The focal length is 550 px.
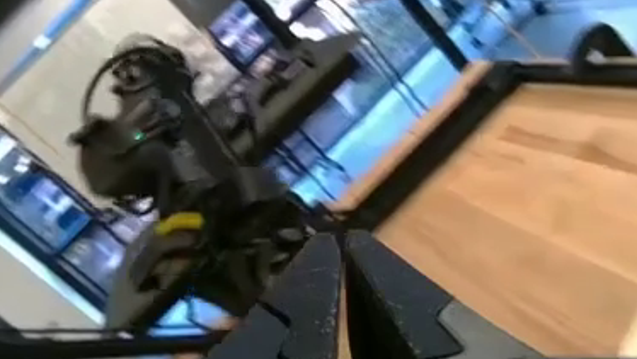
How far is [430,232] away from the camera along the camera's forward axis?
0.642 metres

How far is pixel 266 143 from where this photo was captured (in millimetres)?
1013

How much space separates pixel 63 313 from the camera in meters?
3.259

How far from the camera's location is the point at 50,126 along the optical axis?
10.164ft

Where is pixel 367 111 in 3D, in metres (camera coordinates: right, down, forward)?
(0.303, -0.435, 3.522)

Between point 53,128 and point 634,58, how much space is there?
3.136 meters

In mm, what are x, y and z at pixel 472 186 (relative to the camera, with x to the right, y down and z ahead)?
(177, 7, 648)

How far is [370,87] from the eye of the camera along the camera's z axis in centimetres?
349.5

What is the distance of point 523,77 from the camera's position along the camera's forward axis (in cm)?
74.3

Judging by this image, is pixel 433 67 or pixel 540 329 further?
pixel 433 67

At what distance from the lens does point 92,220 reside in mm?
3426

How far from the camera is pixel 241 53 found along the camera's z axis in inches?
125.99

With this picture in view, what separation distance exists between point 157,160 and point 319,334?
0.432 meters

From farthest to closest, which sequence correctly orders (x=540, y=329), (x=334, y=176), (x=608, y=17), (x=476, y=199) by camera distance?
(x=334, y=176), (x=608, y=17), (x=476, y=199), (x=540, y=329)

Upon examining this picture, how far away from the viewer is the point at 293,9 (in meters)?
3.436

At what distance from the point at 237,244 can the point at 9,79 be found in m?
3.115

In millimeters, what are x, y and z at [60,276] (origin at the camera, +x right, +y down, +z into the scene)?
(-1640, 616, 3424)

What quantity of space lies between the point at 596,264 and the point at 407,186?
32.0 centimetres

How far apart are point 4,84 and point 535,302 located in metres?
3.301

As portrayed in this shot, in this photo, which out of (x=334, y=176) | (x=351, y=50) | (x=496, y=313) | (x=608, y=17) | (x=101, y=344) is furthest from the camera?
(x=334, y=176)

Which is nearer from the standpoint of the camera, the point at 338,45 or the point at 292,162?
the point at 338,45

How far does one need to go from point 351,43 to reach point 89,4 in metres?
2.495

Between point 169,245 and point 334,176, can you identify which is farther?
point 334,176
